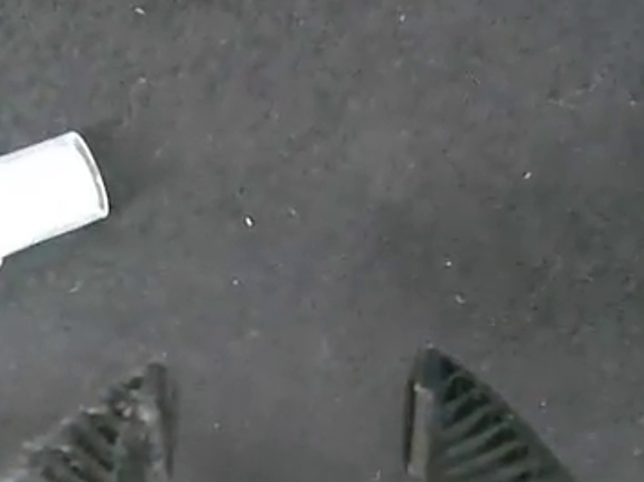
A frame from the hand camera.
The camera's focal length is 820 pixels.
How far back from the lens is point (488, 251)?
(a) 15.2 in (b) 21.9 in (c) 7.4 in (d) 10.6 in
(c) 7.4 in
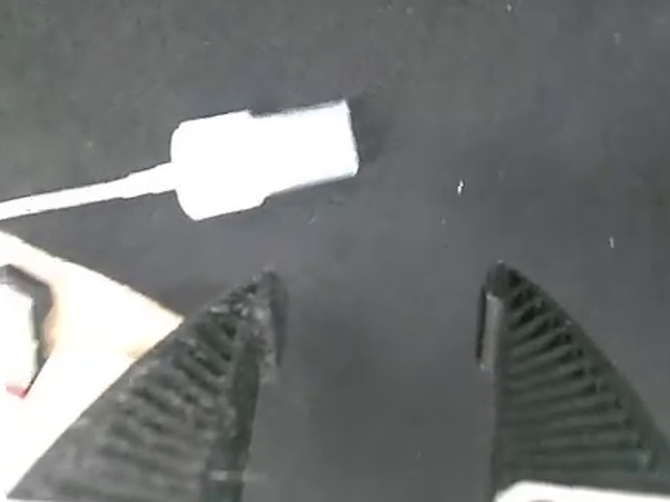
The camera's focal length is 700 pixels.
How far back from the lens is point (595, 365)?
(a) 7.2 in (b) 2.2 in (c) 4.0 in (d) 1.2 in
(c) 4.0 in
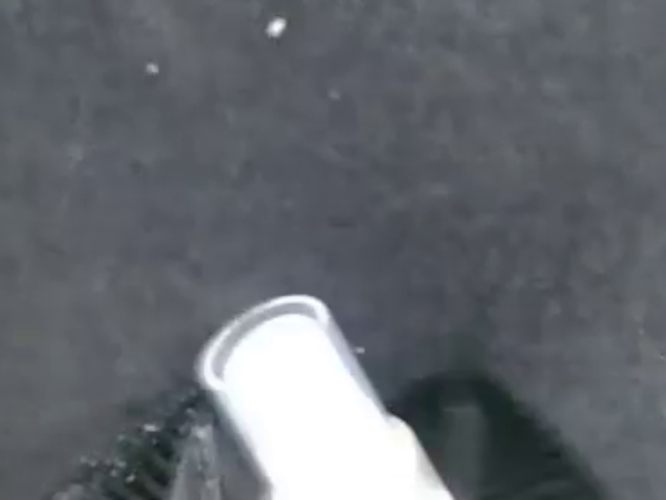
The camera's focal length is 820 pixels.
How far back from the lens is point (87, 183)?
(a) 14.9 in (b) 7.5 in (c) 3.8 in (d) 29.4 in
(c) 3.8 in
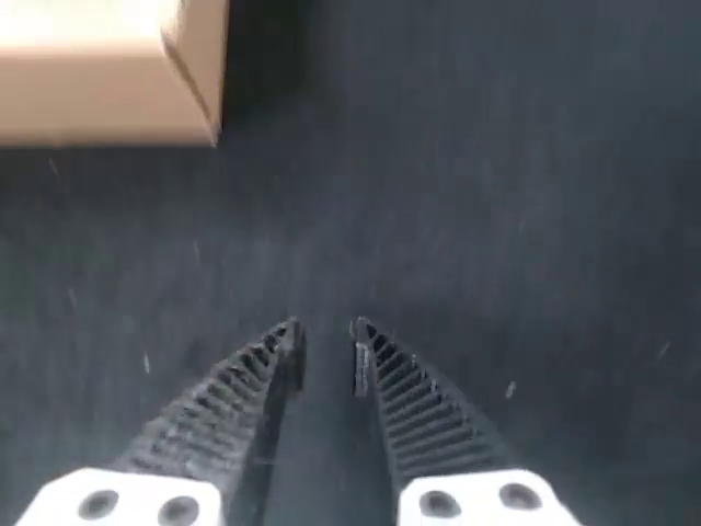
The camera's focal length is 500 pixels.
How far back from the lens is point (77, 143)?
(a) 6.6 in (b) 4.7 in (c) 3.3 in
(a) 6.6 in
